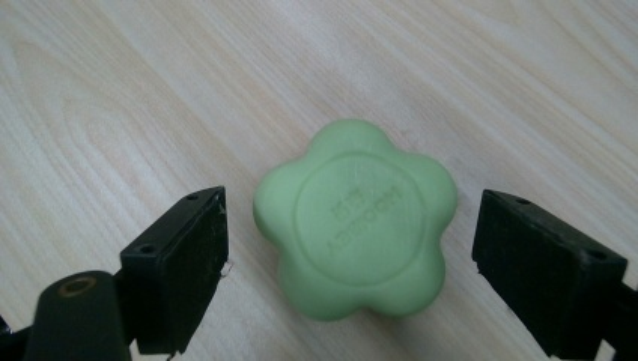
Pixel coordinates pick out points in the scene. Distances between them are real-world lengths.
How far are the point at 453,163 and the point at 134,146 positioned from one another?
5.27 inches

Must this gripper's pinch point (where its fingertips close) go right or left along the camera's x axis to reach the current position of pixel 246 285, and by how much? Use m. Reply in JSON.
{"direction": "left", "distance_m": 0.037}

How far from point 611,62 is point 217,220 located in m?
0.177

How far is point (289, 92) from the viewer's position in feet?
0.462

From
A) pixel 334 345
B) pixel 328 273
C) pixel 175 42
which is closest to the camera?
pixel 328 273

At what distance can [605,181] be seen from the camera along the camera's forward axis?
13.4 cm

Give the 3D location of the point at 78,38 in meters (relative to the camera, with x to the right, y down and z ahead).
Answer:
(-0.107, -0.063, 0.145)

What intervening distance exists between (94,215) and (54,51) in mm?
77

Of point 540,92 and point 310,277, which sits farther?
point 540,92

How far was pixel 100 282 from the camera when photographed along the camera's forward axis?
2.38 inches

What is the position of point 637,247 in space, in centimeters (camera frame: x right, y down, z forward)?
(12.7, 2.7, 13.0)

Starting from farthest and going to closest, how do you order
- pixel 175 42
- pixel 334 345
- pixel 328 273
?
pixel 175 42, pixel 334 345, pixel 328 273

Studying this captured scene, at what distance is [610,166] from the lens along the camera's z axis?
0.136m

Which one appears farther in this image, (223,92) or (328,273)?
(223,92)

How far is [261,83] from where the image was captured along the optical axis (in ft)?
0.464

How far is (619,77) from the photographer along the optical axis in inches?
5.59

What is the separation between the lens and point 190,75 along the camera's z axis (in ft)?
0.466

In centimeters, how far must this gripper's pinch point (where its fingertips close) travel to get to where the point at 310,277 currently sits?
3.0

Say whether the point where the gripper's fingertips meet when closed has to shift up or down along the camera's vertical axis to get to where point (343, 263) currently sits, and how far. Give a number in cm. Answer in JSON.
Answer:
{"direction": "down", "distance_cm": 1.8}

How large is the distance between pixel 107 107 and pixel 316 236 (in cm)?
11.1

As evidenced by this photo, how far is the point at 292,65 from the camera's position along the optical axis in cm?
14.3

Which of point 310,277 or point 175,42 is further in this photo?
point 175,42

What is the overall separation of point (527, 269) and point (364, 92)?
0.303ft

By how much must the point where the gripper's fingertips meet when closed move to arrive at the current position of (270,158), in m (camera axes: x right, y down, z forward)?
(-0.029, -0.015, 0.024)

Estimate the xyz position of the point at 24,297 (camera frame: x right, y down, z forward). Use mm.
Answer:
(-115, 46, 127)

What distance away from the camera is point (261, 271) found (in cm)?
12.9

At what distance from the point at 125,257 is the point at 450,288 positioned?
0.372 ft
